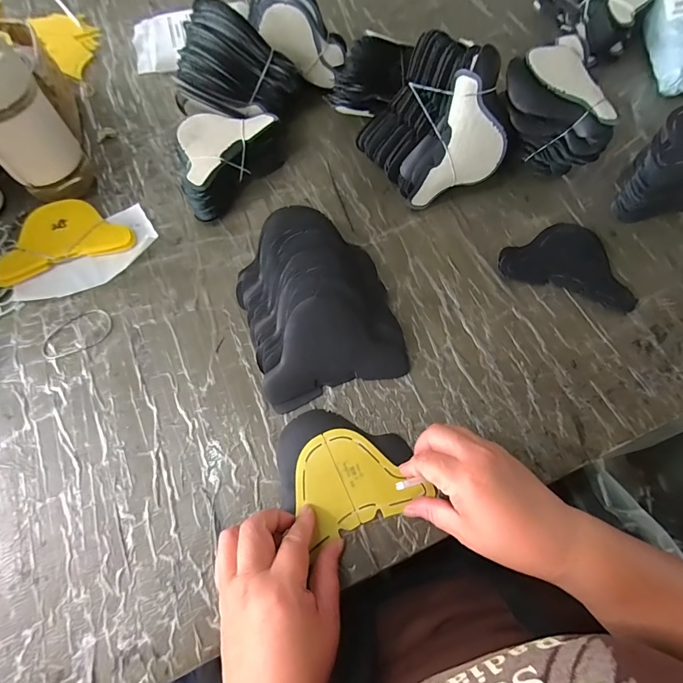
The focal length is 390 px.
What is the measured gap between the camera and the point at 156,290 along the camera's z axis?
1.388ft

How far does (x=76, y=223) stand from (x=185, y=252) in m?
0.132

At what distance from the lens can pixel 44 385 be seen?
38.2 centimetres

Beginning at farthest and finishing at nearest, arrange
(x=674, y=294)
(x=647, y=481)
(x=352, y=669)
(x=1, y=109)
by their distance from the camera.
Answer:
(x=647, y=481)
(x=674, y=294)
(x=1, y=109)
(x=352, y=669)

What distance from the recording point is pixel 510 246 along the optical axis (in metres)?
0.439

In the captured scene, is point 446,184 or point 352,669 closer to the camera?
point 352,669

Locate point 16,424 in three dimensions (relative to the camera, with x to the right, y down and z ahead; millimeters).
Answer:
(-308, 78, 367)

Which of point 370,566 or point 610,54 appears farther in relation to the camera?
point 610,54

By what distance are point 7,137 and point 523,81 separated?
1.724 feet

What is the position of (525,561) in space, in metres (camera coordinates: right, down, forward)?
(0.126, 0.151, 0.266)

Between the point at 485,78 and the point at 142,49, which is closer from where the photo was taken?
the point at 485,78

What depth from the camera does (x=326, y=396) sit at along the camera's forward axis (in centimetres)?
37.7

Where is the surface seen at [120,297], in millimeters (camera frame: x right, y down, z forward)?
(-240, -48, 421)

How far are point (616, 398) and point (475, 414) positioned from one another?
0.136 meters

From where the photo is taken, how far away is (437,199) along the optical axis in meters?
0.466

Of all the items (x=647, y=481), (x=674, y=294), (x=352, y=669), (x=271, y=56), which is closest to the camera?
(x=352, y=669)

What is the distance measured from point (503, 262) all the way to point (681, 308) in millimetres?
188

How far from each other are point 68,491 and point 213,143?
384 mm

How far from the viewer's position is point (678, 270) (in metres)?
0.426

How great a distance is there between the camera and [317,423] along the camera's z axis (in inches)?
14.43

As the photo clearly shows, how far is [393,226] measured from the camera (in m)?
0.456

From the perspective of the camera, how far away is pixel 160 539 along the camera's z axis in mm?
328

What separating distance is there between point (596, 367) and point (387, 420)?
215 millimetres
